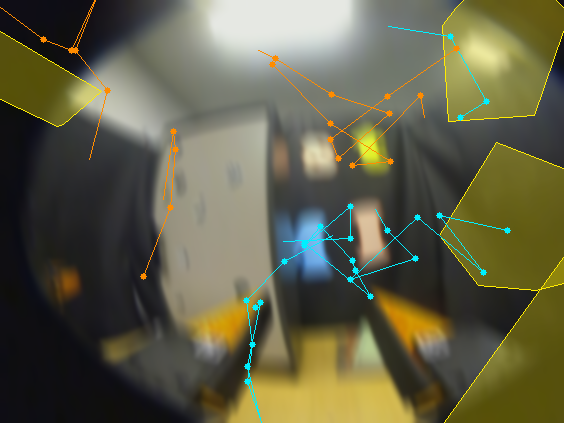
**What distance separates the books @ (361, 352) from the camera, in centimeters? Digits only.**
37.1

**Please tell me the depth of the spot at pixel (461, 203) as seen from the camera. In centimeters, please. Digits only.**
52.1

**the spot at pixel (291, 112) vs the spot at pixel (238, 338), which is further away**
spot at pixel (291, 112)

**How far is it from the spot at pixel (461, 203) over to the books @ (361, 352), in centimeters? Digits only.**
74.5

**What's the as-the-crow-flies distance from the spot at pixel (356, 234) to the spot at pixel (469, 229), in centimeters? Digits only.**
52.7

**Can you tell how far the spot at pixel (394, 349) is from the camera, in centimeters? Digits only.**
6.0

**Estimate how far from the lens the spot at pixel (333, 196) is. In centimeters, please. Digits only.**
91.4

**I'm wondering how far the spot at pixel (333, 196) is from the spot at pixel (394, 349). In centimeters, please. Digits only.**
89.3

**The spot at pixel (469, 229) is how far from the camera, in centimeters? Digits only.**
47.1

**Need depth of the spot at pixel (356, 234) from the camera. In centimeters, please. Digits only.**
83.4

